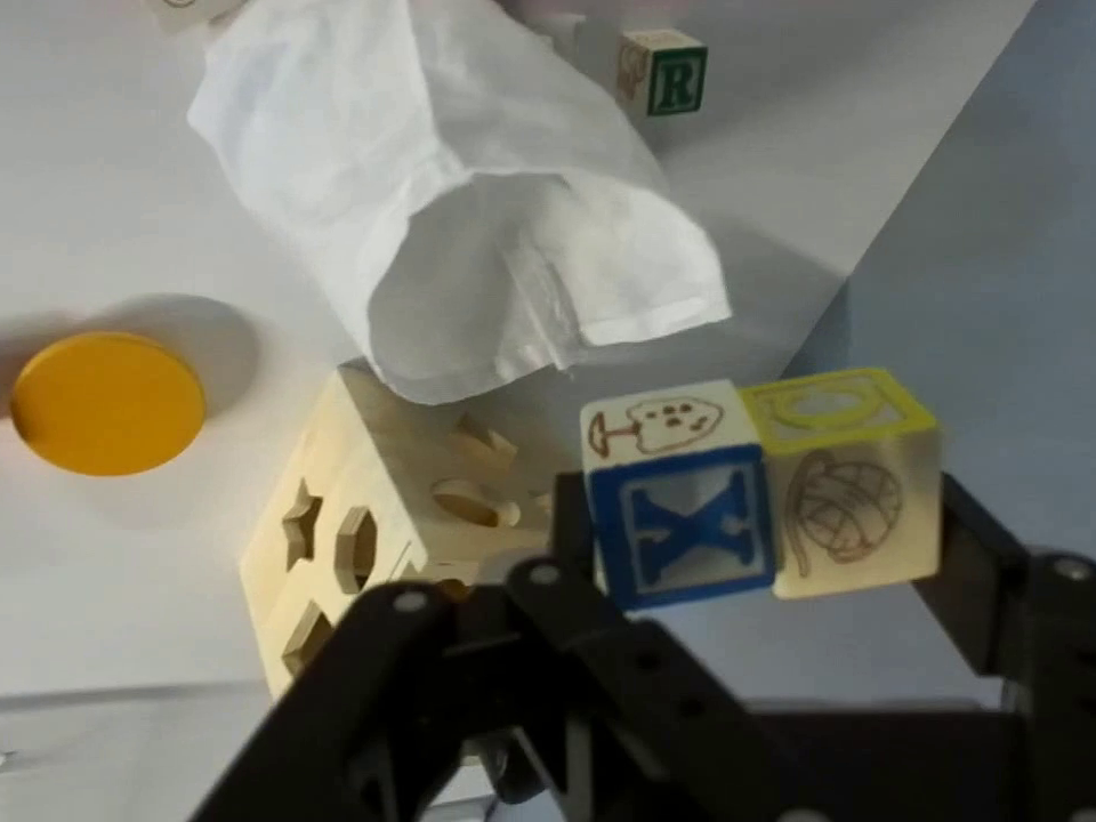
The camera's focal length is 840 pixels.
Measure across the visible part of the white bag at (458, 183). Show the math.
Physical span ~ 10.1 cm
Edge pixels: (324, 289), (589, 81)
Span in pixels = sqrt((589 - 324)**2 + (289 - 81)**2) = 337 px
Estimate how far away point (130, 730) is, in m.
0.51
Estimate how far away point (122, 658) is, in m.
0.47
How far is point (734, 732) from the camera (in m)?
0.08
